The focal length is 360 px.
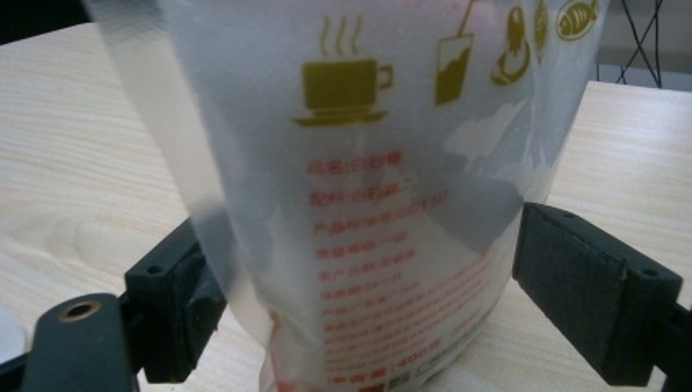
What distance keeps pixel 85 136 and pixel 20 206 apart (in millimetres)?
81

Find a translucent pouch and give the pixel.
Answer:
[368, 188]

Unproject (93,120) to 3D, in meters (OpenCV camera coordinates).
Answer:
(-0.209, -0.064, 0.292)

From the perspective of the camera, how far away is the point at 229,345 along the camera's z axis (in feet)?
0.480

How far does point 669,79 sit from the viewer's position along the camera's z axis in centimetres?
125.8

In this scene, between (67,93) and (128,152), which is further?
(67,93)

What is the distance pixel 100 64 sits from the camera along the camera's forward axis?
383 mm

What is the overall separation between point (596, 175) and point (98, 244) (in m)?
0.304

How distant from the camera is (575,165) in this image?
24.0 cm

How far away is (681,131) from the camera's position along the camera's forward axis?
0.273 m

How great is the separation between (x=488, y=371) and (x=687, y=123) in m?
0.290

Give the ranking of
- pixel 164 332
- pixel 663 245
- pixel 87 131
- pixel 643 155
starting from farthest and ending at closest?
pixel 87 131
pixel 643 155
pixel 663 245
pixel 164 332

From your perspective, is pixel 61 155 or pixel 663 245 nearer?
pixel 663 245

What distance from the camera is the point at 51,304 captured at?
16.1 centimetres

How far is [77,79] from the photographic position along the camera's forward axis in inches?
13.92

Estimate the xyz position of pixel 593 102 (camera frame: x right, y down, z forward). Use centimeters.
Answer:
(21.9, -8.4, 31.0)

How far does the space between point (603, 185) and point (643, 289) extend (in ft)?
0.659

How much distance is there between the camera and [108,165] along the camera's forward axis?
243 mm
